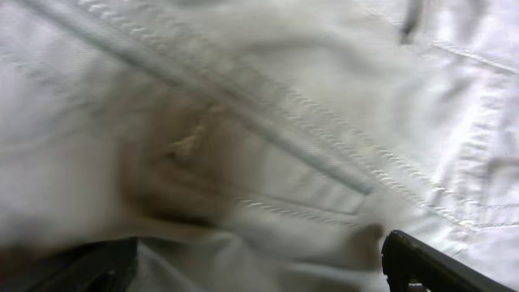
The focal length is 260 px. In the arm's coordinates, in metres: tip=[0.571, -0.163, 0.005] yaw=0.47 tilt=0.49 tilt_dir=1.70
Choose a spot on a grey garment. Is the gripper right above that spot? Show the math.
Grey garment: pixel (240, 130)
Spot straight below the gripper: (252, 228)
Offset right in the picture ≈ -0.005 m
Offset up in the picture ≈ 0.041 m
Picture right, in the arm's axes = (cos(yaw), sin(yaw)) = (cos(0.47), sin(0.47)) = (0.892, 0.453)
Picture up, in the arm's axes = (-sin(yaw), cos(yaw)) = (-0.453, 0.892)
Move = offset right · picture right + offset up · picture up = -0.005 · (0.892, 0.453) + 0.041 · (-0.453, 0.892) = (-0.023, 0.034) m
Goal = tip + move = (0.571, -0.163) + (-0.023, 0.034) = (0.548, -0.129) m
Length of the move = √((-0.023)² + 0.034²) = 0.041 m
Lined up (within 0.02 m)? 0.041 ≥ 0.02, so no
